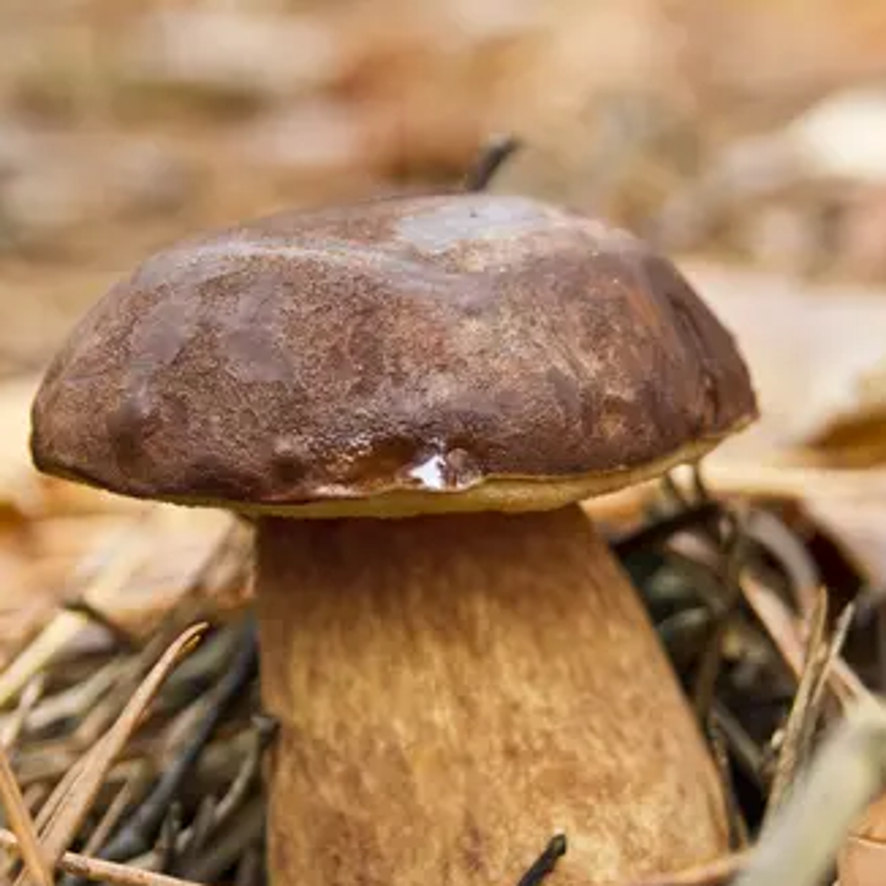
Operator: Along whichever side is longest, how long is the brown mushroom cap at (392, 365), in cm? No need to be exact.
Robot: about 7 centimetres
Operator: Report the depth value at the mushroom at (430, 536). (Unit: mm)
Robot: about 278 millimetres
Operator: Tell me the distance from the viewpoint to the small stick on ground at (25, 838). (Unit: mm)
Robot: about 254 millimetres
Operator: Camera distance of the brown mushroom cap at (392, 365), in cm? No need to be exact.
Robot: about 24 centimetres
